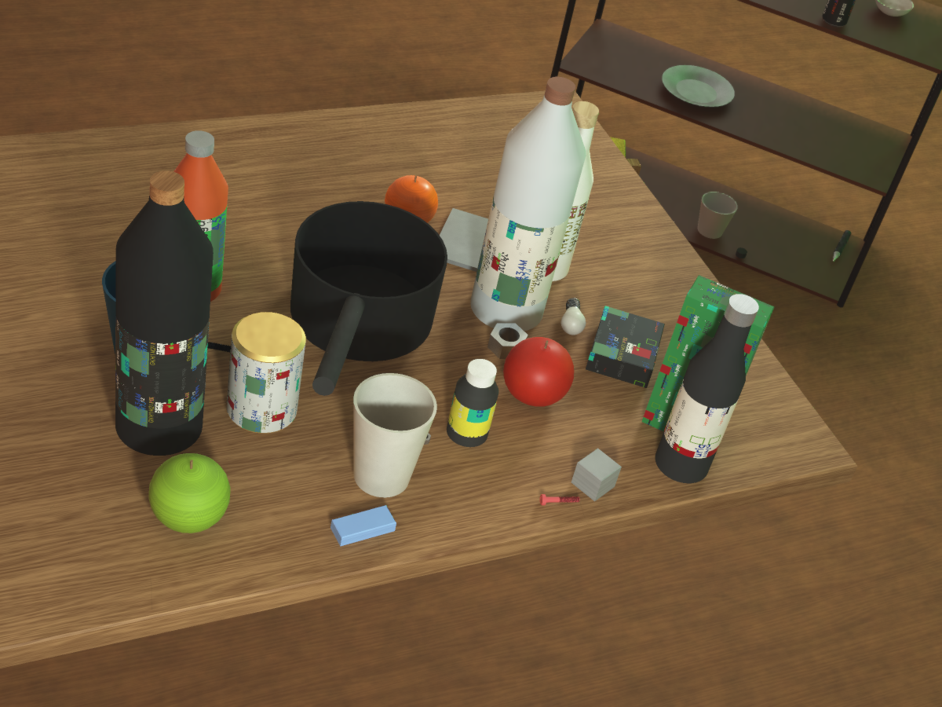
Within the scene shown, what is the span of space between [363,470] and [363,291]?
309mm

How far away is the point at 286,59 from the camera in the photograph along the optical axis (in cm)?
372.1

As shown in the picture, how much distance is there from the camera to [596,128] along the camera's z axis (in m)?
2.035

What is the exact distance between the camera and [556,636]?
99.21 inches

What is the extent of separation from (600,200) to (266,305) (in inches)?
19.82

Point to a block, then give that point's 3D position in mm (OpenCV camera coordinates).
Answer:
(596, 474), at (129, 125, 1494)

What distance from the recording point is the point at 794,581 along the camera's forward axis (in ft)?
8.878

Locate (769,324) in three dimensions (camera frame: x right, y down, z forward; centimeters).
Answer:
(67.3, -6.6, 325.8)

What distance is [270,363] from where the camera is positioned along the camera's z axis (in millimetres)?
1430

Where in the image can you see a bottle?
[473, 404]

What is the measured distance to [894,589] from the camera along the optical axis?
8.970 ft

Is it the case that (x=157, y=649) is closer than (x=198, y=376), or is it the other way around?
(x=198, y=376)

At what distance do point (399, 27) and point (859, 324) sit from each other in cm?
149.2

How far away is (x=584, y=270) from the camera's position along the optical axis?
179.4 centimetres

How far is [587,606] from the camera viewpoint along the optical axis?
101.62 inches

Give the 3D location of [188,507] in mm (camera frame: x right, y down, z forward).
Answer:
(-263, 144, 1346)

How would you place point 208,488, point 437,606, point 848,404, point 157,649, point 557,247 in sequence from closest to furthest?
point 208,488 → point 557,247 → point 157,649 → point 437,606 → point 848,404

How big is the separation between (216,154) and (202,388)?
1.630 ft
